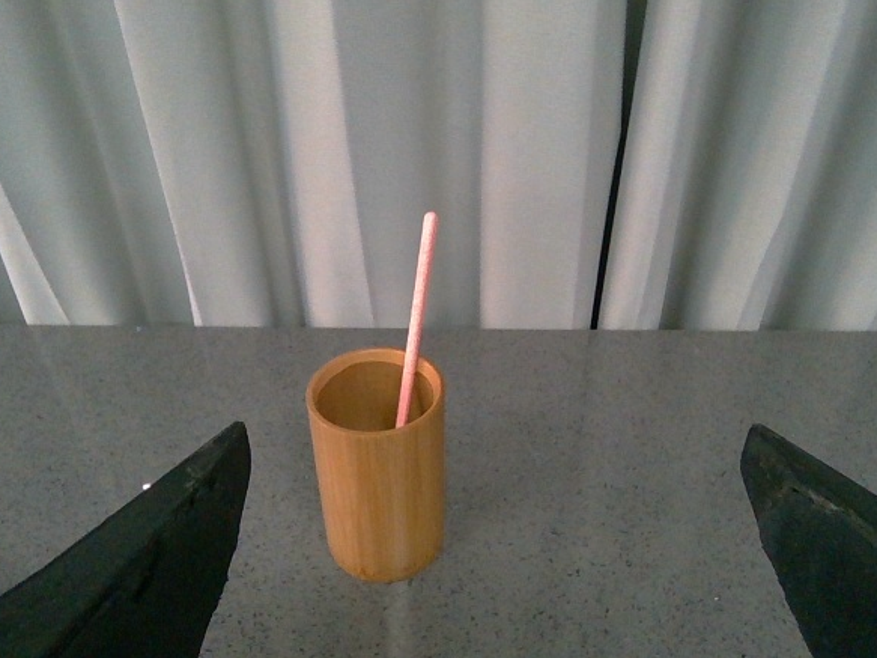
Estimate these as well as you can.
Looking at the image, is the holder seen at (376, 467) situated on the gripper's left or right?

left

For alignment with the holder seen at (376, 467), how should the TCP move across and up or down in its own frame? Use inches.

1.6 inches to the left and 6.8 inches down

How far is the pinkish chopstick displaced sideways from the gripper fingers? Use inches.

0.8 inches to the left

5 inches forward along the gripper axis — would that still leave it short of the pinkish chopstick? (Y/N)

Y

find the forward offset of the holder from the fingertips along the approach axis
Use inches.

roughly 6.5 inches

